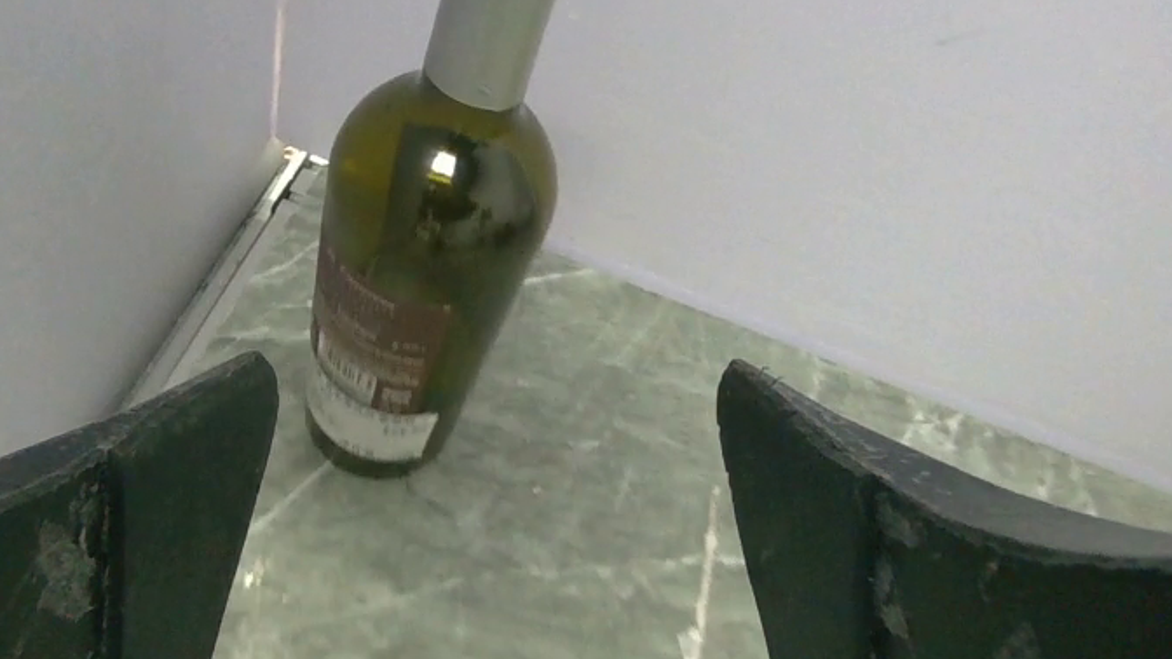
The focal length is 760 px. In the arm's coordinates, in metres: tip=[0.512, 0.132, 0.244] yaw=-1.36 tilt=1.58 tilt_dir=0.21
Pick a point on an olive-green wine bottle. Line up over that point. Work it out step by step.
Olive-green wine bottle: pixel (442, 173)
Spot straight below the gripper: (364, 649)
Offset right in the picture ≈ -0.012 m (measured in the arm's xy plane; from this camera angle, the point appears right of the landing spot)
Offset up in the picture ≈ 0.077 m
Picture right, in the arm's axes = (cos(yaw), sin(yaw)) = (cos(-1.36), sin(-1.36)) = (0.209, -0.978)
Picture up, in the arm's axes = (-sin(yaw), cos(yaw)) = (0.978, 0.209)
Move = offset right × picture right + offset up × picture up = -0.012 × (0.209, -0.978) + 0.077 × (0.978, 0.209) = (0.073, 0.028) m
Target = tip + move = (0.512, 0.132) + (0.073, 0.028) = (0.585, 0.160) m
Length of the move = √(0.073² + 0.028²) = 0.078 m
Lined up before the move (within 0.02 m)? 0.078 ≥ 0.02, so no
